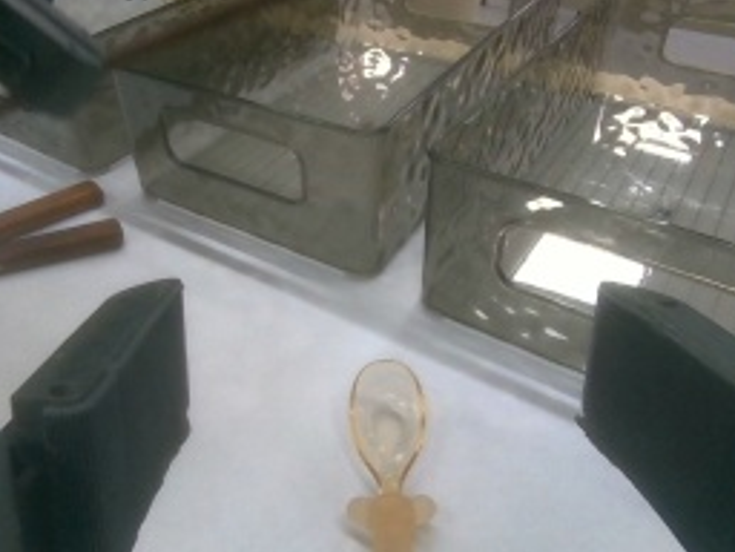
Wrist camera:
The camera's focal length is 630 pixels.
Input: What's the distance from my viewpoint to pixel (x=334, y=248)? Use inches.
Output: I'd estimate 11.4 in.
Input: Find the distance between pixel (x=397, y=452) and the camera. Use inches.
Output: Maybe 8.8 in.
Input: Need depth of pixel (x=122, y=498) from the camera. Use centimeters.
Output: The depth is 6.8 cm.
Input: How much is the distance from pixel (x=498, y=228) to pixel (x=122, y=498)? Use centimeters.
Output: About 18.3 cm.
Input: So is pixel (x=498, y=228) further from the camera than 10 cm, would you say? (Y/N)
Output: Y
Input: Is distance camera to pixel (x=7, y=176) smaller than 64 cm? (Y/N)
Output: Y
